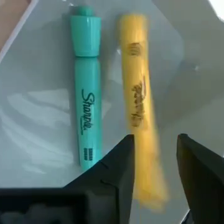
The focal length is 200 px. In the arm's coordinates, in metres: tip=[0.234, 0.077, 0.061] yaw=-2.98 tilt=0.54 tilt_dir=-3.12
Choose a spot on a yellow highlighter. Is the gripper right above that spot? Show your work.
Yellow highlighter: pixel (138, 102)
Going straight down, the gripper lands at: (135, 123)
Gap right in the picture ≈ 0.006 m
Gap up in the picture ≈ 0.011 m
Picture right, in the arm's axes = (cos(yaw), sin(yaw)) = (cos(-2.98), sin(-2.98)) = (-0.987, -0.161)
Picture up, in the arm's axes = (-sin(yaw), cos(yaw)) = (0.161, -0.987)
Move = gap right · picture right + gap up · picture up = 0.006 · (-0.987, -0.161) + 0.011 · (0.161, -0.987) = (-0.004, -0.012) m
Target = tip + move = (0.234, 0.077) + (-0.004, -0.012) = (0.230, 0.065) m
Distance to move = √((-0.004)² + (-0.012)²) = 0.013 m
Lined up (within 0.02 m)? 0.013 < 0.02, so yes
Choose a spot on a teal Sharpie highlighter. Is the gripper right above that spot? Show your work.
Teal Sharpie highlighter: pixel (85, 87)
Going straight down, the gripper lands at: (135, 123)
Gap right in the picture ≈ -0.020 m
Gap up in the picture ≈ 0.019 m
Picture right, in the arm's axes = (cos(yaw), sin(yaw)) = (cos(-2.98), sin(-2.98)) = (-0.987, -0.161)
Picture up, in the arm's axes = (-sin(yaw), cos(yaw)) = (0.161, -0.987)
Move = gap right · picture right + gap up · picture up = -0.020 · (-0.987, -0.161) + 0.019 · (0.161, -0.987) = (0.023, -0.016) m
Target = tip + move = (0.234, 0.077) + (0.023, -0.016) = (0.257, 0.061) m
Distance to move = √(0.023² + (-0.016)²) = 0.028 m
Lined up (within 0.02 m)? 0.028 ≥ 0.02, so no
